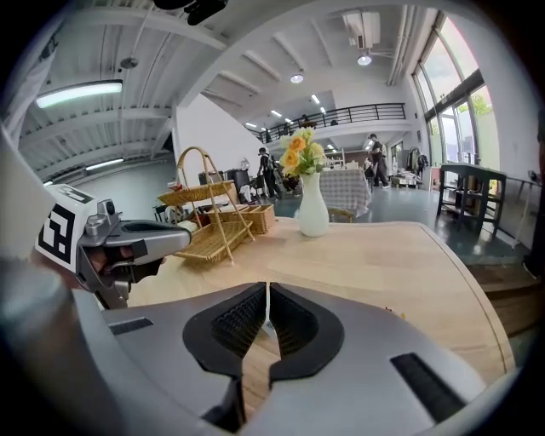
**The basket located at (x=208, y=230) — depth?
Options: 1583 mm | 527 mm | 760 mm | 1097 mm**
527 mm

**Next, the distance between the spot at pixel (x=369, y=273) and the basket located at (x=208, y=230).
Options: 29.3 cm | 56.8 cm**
56.8 cm

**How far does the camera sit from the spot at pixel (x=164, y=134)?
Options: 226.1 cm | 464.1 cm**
226.1 cm

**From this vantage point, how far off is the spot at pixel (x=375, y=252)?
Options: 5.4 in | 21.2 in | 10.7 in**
10.7 in

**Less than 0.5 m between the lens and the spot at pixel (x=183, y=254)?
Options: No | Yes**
Yes

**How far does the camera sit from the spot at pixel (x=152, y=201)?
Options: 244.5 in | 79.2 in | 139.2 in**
139.2 in

